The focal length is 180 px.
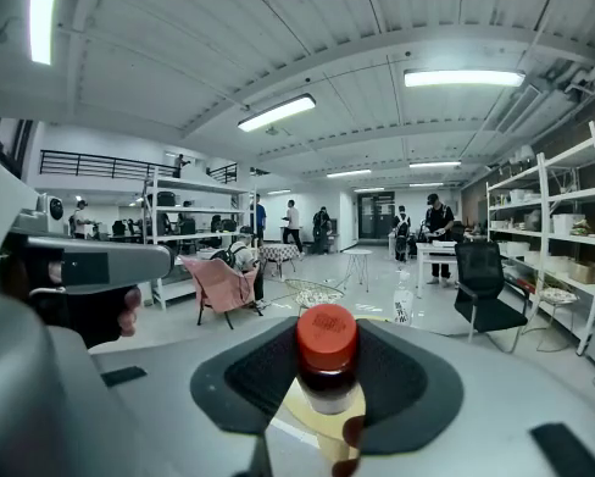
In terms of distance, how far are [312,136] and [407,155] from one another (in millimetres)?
2571

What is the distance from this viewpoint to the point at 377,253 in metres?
5.701

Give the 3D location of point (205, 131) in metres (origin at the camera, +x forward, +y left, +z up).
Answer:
(3.054, 1.803, 1.988)

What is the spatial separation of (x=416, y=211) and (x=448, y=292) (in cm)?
305.9

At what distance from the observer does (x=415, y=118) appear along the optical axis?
2316 mm

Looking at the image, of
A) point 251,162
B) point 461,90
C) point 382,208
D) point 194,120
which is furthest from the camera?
point 382,208

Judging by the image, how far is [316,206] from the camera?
5.554m

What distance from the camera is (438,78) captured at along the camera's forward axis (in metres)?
1.022

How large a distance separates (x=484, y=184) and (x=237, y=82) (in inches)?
220.31

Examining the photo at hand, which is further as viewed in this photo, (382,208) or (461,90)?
(382,208)

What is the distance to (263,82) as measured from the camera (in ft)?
5.758

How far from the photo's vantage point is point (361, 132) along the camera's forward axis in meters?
3.031

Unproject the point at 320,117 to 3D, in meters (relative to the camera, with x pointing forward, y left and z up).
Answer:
(2.706, -0.328, 2.026)

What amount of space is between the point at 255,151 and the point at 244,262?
126.01 inches

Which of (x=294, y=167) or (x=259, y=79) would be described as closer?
(x=259, y=79)

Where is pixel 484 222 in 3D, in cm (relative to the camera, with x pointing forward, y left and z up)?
(314.2, -459.0, 34.2)

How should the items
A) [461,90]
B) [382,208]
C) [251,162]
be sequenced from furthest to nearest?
[382,208], [251,162], [461,90]

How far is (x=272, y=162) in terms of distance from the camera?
4861mm

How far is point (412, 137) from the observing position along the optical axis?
294.5 centimetres

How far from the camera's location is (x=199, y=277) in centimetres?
177.8

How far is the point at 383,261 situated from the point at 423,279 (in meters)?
1.707

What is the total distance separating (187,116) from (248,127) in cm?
124.4
